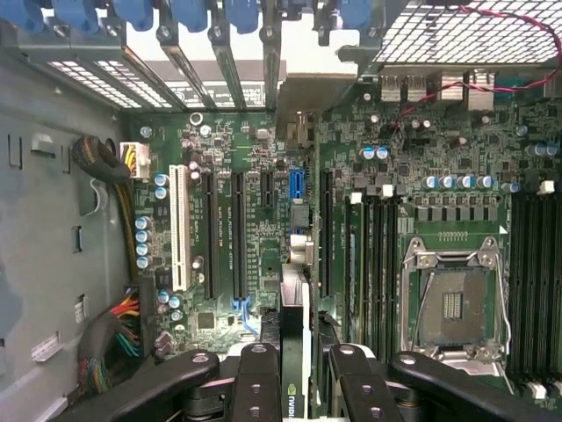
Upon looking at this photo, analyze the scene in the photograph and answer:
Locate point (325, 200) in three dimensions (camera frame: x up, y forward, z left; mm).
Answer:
(11, 243, -32)

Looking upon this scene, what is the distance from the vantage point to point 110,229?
22.5cm

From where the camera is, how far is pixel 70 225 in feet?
0.599

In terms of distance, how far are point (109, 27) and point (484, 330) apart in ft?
0.975

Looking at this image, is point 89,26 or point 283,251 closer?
point 89,26

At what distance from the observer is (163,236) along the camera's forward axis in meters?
0.247

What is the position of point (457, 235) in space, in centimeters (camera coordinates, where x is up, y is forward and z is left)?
(-1.5, 25.3, -13.1)

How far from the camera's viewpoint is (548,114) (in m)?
0.251

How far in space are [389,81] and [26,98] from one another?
0.667 feet

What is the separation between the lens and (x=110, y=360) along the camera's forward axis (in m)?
0.197

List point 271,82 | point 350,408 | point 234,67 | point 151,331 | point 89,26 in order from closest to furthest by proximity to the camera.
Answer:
point 350,408, point 89,26, point 234,67, point 271,82, point 151,331

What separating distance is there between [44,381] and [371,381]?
0.155 metres

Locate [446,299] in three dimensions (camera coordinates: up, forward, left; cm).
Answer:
(-6.2, 25.5, -12.3)

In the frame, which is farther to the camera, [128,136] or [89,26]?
[128,136]

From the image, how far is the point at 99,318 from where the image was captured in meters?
0.195

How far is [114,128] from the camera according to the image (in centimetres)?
23.1

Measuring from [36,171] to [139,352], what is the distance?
0.436 feet

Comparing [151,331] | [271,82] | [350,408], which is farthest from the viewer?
[151,331]

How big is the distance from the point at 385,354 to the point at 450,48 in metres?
0.207

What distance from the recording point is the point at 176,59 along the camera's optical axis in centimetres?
14.9

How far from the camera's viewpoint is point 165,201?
0.243 metres

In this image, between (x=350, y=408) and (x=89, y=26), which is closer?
(x=350, y=408)

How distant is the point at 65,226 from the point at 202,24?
0.123 meters
